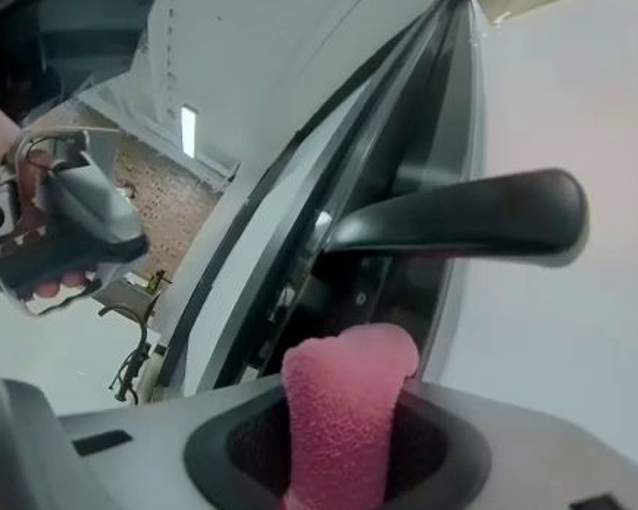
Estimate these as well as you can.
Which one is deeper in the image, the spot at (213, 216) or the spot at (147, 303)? The spot at (213, 216).
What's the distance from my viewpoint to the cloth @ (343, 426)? 7 cm.
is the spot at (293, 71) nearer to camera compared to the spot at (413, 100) No.
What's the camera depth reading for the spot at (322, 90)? 155 cm.
